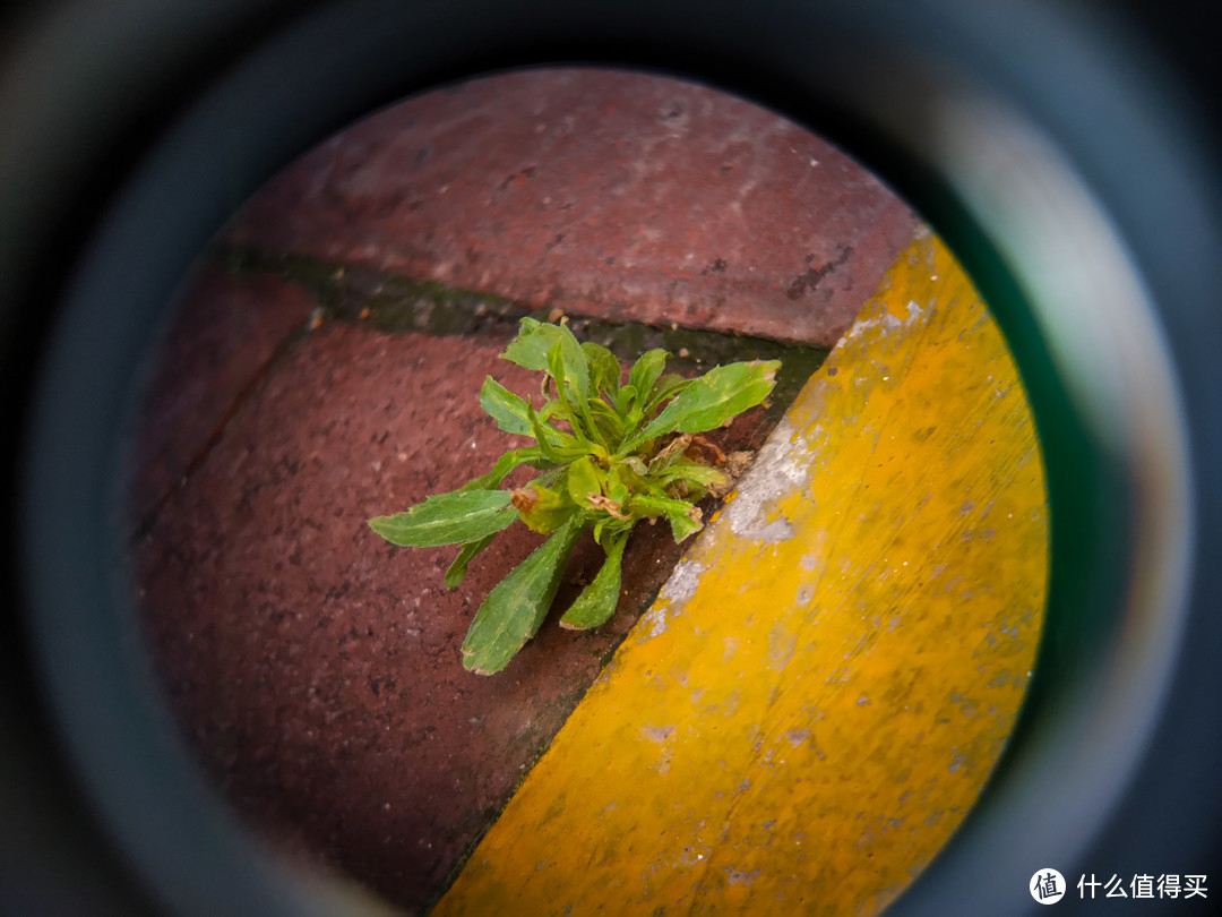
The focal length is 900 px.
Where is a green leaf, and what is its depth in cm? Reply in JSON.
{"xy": [517, 606], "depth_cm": 17.0}
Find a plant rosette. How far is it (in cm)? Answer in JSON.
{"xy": [582, 476], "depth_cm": 15.5}
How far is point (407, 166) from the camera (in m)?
0.20
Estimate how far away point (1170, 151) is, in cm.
12.8
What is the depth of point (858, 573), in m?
0.18
